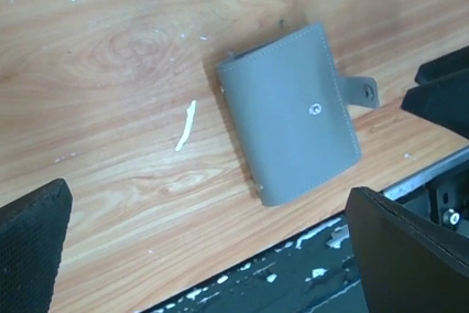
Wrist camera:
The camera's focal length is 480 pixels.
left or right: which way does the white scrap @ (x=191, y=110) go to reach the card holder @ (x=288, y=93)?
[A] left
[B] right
B
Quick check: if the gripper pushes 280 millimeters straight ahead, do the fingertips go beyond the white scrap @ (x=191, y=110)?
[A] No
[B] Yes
B
